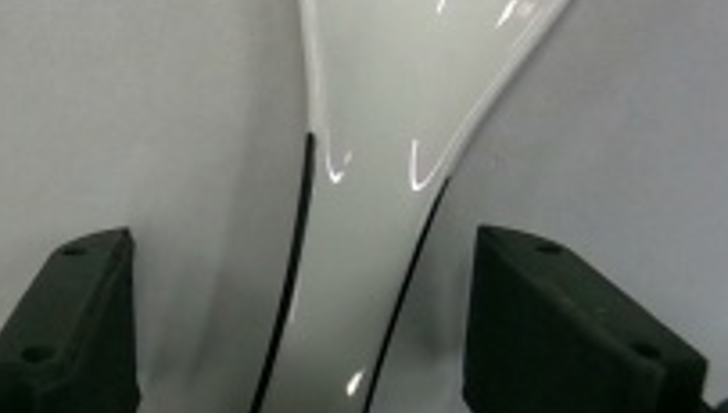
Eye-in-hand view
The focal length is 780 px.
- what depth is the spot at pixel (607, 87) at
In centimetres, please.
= 12
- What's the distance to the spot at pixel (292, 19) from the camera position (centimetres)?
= 11
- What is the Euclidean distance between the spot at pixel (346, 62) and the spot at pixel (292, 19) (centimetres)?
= 1
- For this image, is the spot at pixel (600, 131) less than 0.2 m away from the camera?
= Yes
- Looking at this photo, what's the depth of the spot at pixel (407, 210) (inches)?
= 4
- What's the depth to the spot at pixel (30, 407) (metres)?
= 0.06
